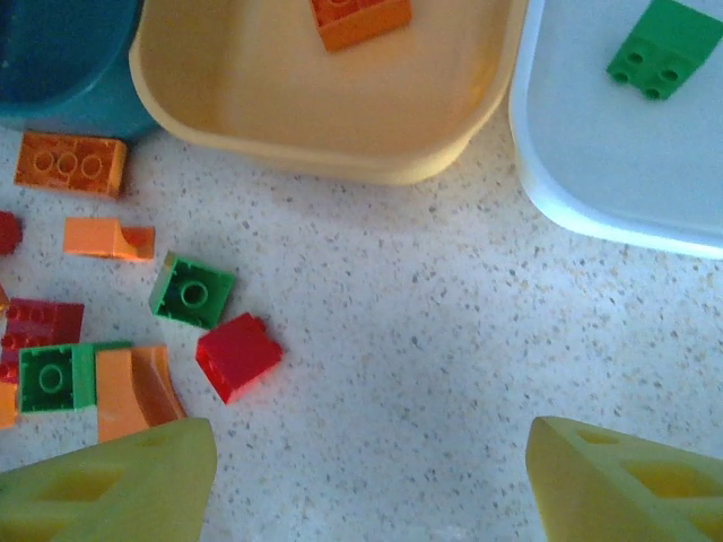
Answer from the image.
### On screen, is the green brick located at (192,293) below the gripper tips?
No.

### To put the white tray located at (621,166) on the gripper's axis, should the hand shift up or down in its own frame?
Up.

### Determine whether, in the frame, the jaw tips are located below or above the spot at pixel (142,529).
Above.

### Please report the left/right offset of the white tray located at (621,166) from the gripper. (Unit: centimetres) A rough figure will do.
Right 12 cm.

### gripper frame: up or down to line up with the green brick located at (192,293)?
Down.

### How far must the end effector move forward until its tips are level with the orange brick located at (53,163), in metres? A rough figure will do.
0.18 m.

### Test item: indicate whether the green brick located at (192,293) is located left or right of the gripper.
Left.

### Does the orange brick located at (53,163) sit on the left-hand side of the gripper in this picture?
Yes.

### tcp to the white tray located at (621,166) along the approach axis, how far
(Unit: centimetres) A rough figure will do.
14 cm.

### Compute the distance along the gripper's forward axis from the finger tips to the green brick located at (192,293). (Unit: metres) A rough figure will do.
0.14 m.

